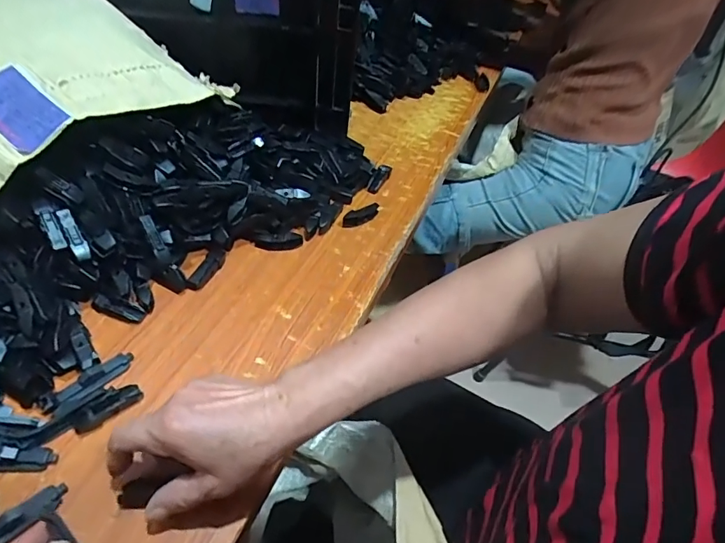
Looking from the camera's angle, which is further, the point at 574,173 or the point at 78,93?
the point at 574,173

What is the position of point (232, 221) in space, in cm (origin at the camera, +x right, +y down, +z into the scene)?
(-14.2, -5.4, 49.9)

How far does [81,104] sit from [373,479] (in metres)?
0.454

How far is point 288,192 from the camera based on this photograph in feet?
1.767

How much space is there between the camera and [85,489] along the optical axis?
0.343 meters

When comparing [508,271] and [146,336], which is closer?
[508,271]

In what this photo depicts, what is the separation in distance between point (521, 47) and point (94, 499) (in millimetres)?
998

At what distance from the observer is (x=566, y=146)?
0.753 m

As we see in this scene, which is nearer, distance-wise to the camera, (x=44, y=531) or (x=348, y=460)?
(x=44, y=531)

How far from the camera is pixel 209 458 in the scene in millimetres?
301

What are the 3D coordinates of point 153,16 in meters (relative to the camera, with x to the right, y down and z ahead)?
(-0.258, -0.315, 0.563)

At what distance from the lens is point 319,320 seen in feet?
1.534

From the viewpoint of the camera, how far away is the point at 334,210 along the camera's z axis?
1.817 ft

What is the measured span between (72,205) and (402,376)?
0.347m

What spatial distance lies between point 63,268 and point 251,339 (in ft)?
0.606

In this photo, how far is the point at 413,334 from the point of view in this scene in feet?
1.113

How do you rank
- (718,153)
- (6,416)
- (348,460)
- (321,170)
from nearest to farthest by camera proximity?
(6,416), (348,460), (321,170), (718,153)

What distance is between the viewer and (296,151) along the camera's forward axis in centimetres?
59.8

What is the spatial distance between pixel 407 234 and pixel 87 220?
0.340 meters

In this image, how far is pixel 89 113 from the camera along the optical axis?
41.8cm

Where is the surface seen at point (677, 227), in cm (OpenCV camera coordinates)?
(17.1, -2.4, 25.9)

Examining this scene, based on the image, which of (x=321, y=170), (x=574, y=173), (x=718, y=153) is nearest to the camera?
(x=321, y=170)

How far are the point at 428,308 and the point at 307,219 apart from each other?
241mm
